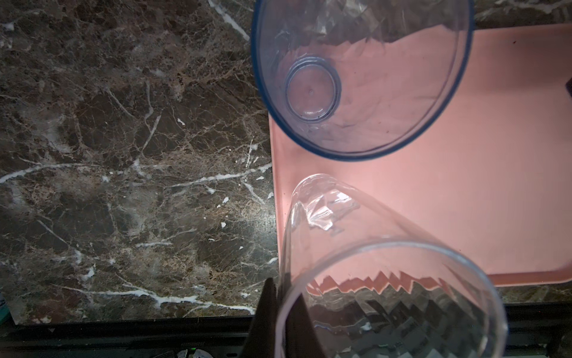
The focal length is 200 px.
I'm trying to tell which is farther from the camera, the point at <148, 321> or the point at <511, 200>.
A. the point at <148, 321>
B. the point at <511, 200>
A
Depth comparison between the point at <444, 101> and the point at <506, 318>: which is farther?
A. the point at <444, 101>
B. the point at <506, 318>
B
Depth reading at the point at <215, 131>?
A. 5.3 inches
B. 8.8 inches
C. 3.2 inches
B
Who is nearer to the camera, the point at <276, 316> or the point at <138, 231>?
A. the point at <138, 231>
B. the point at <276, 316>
B
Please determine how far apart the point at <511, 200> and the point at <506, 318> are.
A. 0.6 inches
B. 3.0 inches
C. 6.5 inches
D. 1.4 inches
C
